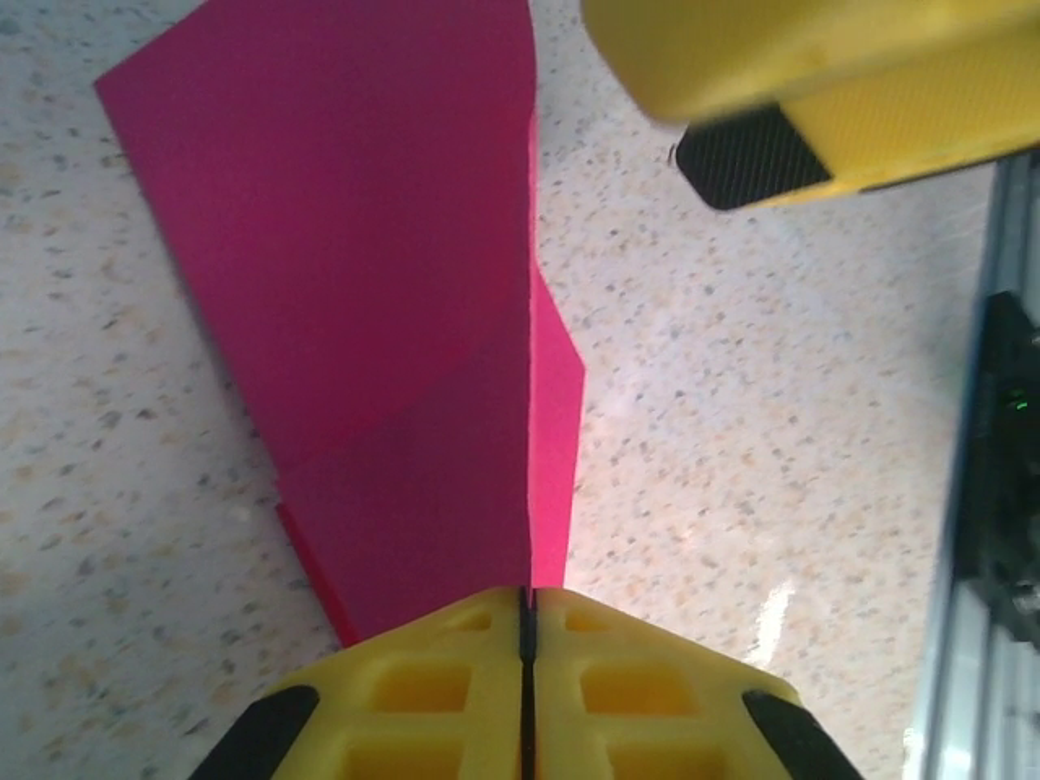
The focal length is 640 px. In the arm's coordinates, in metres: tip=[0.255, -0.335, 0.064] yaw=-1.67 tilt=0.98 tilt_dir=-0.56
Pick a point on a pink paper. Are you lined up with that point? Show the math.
Pink paper: at (330, 153)
Where the gripper would land, going straight down: (405, 623)
Error right in the picture ≈ -0.029 m
Error up in the picture ≈ 0.105 m
Picture right, in the arm's axes = (cos(yaw), sin(yaw)) = (cos(-1.67), sin(-1.67)) = (-0.099, -0.995)
Picture up, in the arm's axes = (-sin(yaw), cos(yaw)) = (0.995, -0.099)
Move = error right × picture right + error up × picture up = -0.029 × (-0.099, -0.995) + 0.105 × (0.995, -0.099) = (0.107, 0.018) m
New position = tip + move = (0.255, -0.335) + (0.107, 0.018) = (0.362, -0.317) m
Distance to move = √(0.107² + 0.018²) = 0.109 m
Lined up (within 0.02 m)? 0.109 ≥ 0.02, so no
